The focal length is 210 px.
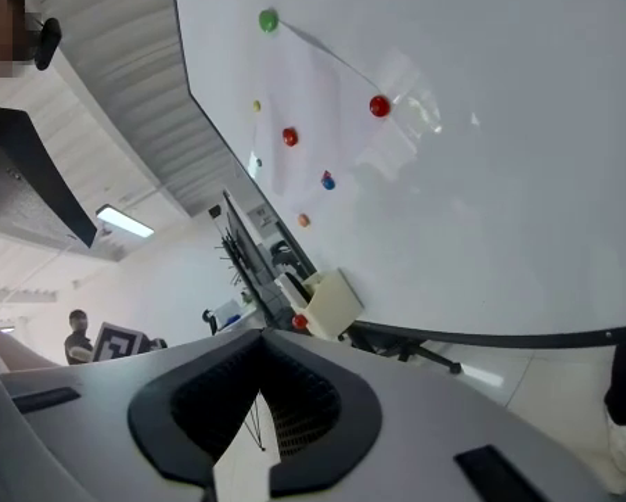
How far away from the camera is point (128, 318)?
270.2 cm

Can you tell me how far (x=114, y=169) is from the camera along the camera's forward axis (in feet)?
5.277

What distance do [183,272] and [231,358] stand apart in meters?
3.836

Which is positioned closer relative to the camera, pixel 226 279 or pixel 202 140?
pixel 202 140

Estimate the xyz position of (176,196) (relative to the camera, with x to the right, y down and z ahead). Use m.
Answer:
(-2.298, -0.902, 2.948)

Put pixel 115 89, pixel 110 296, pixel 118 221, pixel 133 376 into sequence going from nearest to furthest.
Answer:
pixel 133 376
pixel 115 89
pixel 118 221
pixel 110 296

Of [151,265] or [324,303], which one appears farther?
[151,265]

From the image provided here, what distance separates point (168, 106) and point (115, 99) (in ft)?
1.969

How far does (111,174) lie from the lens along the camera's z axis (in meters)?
1.618

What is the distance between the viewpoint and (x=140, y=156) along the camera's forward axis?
1.775 m

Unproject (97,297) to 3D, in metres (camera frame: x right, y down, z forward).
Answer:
(-3.863, 1.047, 2.580)

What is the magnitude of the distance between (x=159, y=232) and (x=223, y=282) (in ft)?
5.336

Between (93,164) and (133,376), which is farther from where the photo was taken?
(93,164)

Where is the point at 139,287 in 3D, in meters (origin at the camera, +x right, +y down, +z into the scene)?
(-3.010, 0.767, 2.893)

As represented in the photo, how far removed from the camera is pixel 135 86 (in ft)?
3.606

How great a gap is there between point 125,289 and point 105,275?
1.810ft

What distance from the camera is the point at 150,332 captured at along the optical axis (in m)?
2.783

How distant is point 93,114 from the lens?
3.086 ft

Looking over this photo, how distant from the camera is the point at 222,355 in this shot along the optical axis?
80 mm

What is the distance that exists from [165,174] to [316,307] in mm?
3025

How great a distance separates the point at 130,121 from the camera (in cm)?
134.6

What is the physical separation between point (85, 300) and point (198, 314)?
2395mm

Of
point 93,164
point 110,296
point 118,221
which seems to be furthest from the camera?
point 110,296
